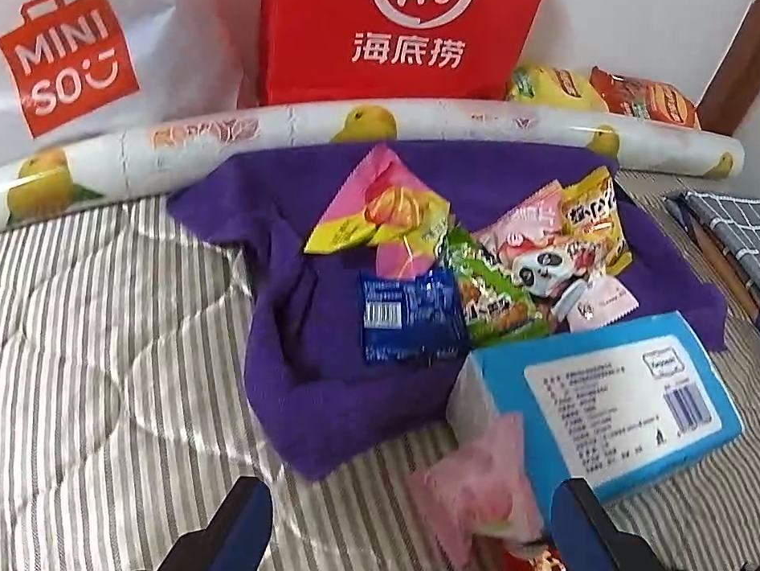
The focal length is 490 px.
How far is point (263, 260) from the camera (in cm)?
28.4
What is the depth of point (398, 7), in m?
0.315
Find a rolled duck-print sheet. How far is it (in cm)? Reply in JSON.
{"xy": [260, 145], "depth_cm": 31.7}
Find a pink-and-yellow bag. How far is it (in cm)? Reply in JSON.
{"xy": [381, 214], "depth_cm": 26.2}
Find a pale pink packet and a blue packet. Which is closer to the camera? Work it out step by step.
Pale pink packet: at (477, 491), depth ≈ 19.9 cm
Blue packet: at (409, 314), depth ≈ 25.5 cm
Comparison: 19.9 < 25.5
Answer: pale pink packet
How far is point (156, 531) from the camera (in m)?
0.205
